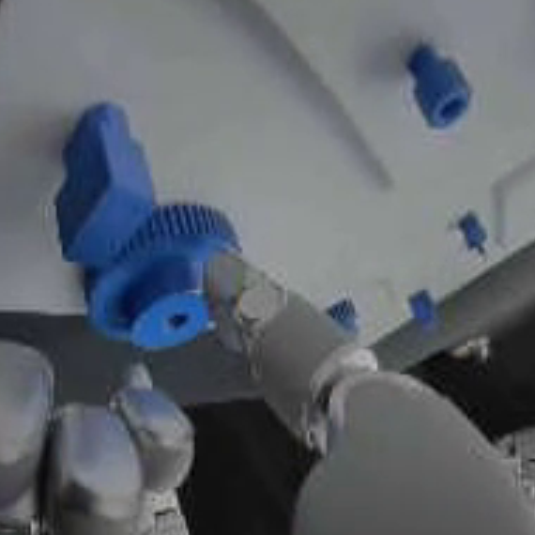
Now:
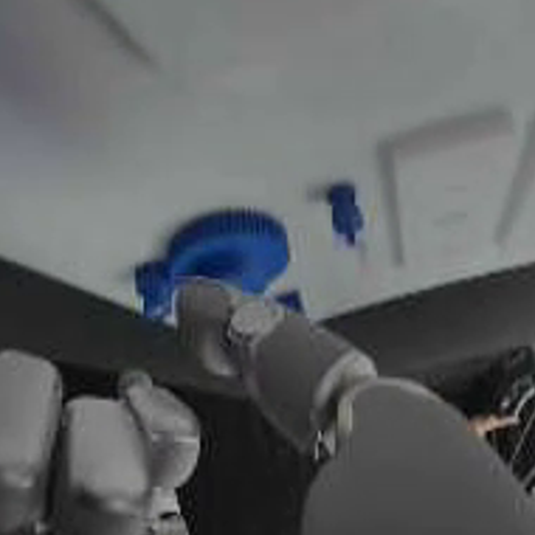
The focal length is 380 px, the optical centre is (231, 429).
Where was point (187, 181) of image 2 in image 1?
[378, 245]
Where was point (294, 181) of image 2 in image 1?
[435, 223]
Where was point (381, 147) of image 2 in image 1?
[495, 188]
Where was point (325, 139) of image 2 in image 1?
[463, 195]
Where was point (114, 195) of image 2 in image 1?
[331, 267]
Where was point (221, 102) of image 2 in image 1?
[412, 197]
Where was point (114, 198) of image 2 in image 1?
[330, 268]
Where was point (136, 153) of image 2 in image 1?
[355, 238]
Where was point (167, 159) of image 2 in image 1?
[371, 236]
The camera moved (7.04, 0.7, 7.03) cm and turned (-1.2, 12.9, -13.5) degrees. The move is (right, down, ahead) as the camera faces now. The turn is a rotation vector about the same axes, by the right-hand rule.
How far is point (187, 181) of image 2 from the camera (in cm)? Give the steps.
In image 1: (378, 245)
Lens distortion: too large to triangulate
Estimated depth ≈ 13.3 cm
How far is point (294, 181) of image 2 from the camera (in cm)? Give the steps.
In image 1: (435, 223)
Lens distortion: too large to triangulate
Estimated depth ≈ 14.1 cm
